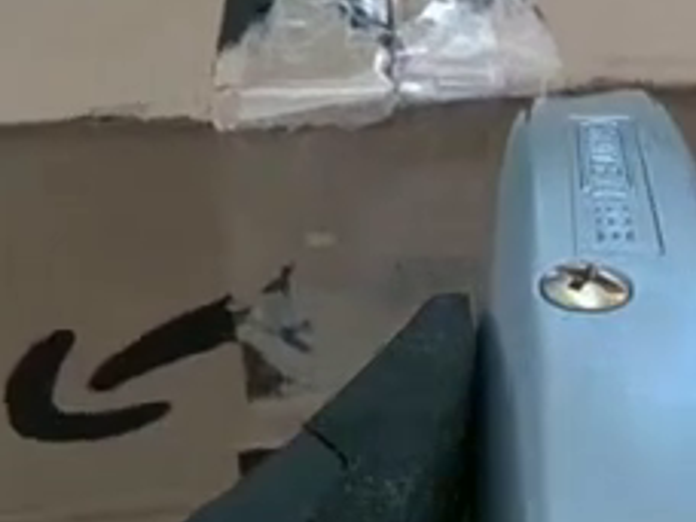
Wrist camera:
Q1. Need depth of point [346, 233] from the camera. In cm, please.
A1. 19.4

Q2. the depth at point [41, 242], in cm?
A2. 19.1

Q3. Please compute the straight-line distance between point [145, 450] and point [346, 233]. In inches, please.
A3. 3.1

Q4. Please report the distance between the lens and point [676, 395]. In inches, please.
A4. 3.1

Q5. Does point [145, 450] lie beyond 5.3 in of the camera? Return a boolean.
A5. true

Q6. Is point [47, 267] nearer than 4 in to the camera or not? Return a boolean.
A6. false

